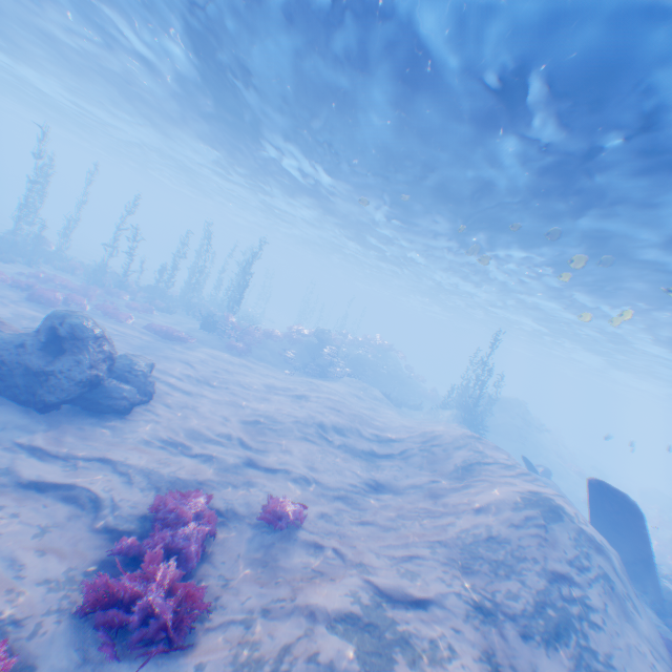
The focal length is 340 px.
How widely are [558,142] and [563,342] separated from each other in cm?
3669

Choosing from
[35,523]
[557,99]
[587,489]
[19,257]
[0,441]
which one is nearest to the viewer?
[35,523]

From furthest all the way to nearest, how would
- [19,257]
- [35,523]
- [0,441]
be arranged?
[19,257], [0,441], [35,523]

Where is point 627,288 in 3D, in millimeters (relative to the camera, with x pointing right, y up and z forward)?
(15311, 2510, 17656)

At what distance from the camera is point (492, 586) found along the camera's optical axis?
21.5 ft

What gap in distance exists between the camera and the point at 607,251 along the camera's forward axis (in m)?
14.9

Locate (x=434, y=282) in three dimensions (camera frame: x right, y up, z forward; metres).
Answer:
(11.15, 6.02, 38.16)

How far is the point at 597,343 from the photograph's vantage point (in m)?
32.7

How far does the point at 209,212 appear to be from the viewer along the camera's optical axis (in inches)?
2579

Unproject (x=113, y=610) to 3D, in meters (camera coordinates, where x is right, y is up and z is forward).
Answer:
(-3.13, -3.88, 4.74)

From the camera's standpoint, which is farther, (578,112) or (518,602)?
(578,112)

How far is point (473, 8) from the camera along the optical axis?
7.31 meters

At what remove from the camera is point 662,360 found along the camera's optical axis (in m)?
28.7

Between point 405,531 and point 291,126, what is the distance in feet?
56.9

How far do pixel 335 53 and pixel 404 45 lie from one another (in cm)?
246

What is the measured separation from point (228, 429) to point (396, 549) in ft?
22.0

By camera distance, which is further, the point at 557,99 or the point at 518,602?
the point at 557,99

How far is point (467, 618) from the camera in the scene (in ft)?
19.2

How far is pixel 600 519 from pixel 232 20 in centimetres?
2124

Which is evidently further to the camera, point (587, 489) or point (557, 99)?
point (587, 489)

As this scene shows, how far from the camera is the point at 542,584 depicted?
21.5ft

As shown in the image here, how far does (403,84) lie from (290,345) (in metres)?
19.9

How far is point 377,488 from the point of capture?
11219 millimetres
